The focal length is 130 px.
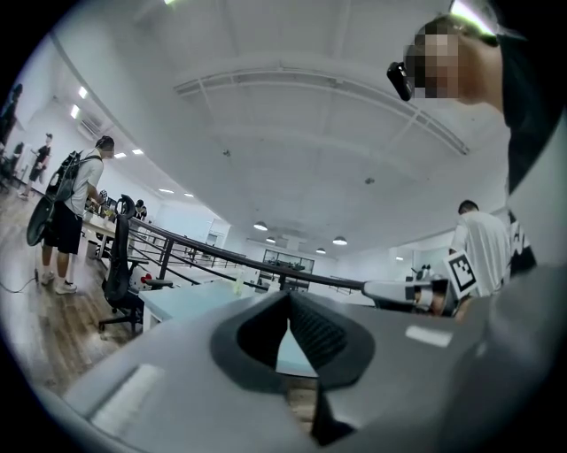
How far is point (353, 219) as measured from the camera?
5299 mm

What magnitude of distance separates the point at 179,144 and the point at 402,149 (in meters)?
4.910

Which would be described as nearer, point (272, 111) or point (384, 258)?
point (272, 111)

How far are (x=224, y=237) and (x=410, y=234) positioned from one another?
7343 mm

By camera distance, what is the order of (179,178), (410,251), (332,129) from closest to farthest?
(332,129)
(179,178)
(410,251)

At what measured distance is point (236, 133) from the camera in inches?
108.60

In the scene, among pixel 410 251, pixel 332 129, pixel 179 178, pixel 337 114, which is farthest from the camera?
pixel 410 251

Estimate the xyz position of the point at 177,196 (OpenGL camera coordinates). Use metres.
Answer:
(-6.197, 1.671, -6.159)

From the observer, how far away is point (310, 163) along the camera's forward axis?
10.837 ft

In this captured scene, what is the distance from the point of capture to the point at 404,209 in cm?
318.2

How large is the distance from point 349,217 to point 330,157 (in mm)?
3009

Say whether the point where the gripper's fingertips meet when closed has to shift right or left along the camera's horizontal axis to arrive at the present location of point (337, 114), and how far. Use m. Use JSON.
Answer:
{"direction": "right", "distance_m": 0.902}

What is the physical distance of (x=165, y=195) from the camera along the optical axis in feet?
19.670

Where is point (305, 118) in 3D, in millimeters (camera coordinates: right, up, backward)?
(342, 2142, -2189)

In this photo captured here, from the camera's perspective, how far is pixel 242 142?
9.985 feet

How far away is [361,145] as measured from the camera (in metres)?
2.410

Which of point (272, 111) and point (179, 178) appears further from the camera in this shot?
point (179, 178)

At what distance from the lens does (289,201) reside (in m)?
5.279

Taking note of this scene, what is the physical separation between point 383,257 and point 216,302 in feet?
18.061

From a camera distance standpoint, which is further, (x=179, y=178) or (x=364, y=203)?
(x=364, y=203)

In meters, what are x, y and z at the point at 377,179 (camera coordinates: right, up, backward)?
(2.440, 1.288, -3.106)

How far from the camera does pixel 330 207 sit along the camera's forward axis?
4.983 meters

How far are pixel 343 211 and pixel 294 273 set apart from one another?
4.454m

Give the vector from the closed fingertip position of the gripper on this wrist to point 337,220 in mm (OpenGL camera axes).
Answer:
(2217, 307, -5591)

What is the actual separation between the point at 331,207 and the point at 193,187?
4697 mm

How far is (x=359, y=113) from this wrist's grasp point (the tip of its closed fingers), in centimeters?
297.3

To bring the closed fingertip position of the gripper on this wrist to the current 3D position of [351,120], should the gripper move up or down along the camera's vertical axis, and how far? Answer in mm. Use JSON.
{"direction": "up", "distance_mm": 2054}
